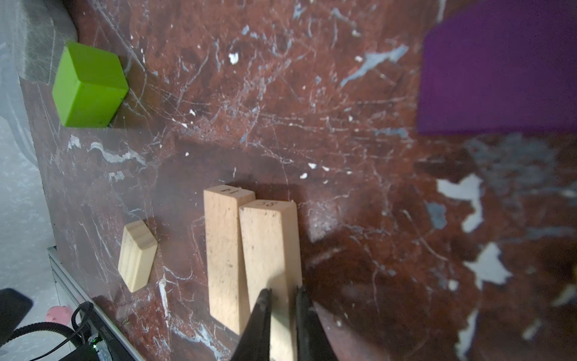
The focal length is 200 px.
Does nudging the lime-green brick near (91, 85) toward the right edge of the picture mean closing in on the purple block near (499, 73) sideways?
yes
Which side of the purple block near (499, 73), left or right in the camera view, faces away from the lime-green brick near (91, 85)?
right
